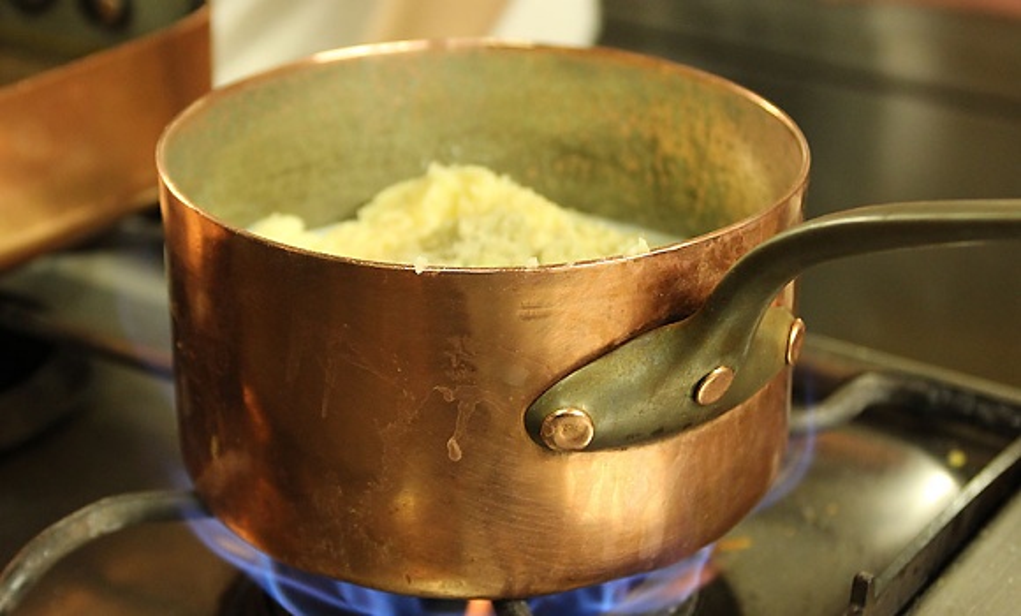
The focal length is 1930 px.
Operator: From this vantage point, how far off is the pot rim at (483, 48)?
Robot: 49.1 cm
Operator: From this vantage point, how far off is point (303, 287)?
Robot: 38.3 cm
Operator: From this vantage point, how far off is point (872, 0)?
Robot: 60.5 cm
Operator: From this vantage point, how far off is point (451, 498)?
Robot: 39.2 cm
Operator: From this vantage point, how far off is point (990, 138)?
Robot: 60.4 cm
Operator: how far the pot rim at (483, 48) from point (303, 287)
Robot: 13.0 cm
